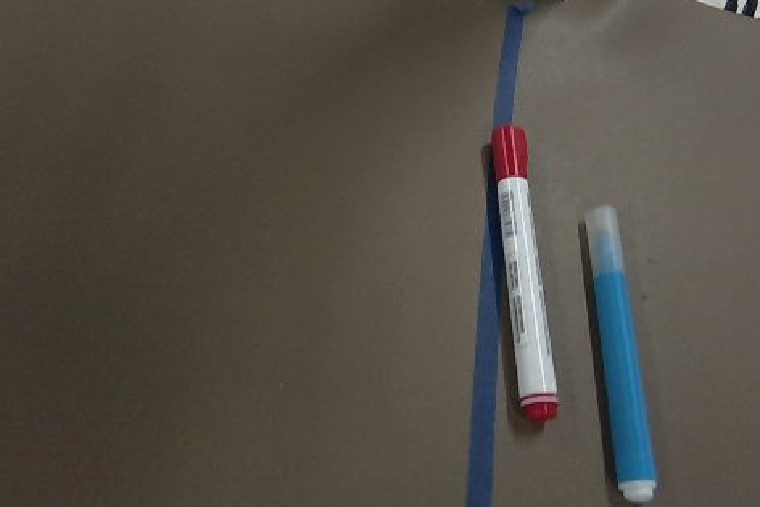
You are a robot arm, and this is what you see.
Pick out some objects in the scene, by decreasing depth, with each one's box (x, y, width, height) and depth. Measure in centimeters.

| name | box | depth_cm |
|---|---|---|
| red and white marker | [491, 126, 68, 297] | 31.8 |
| blue marker | [584, 206, 73, 296] | 29.6 |

